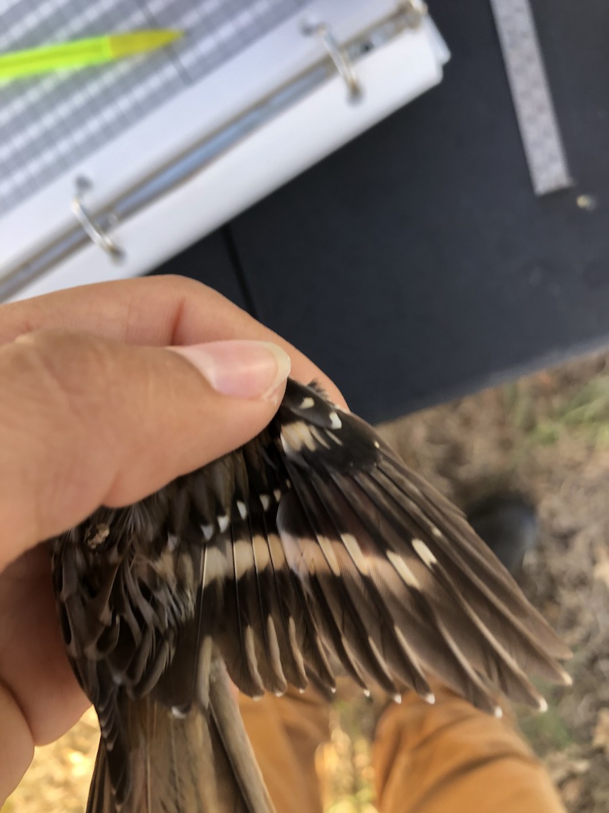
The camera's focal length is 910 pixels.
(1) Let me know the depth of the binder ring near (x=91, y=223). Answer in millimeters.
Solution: 270 millimeters
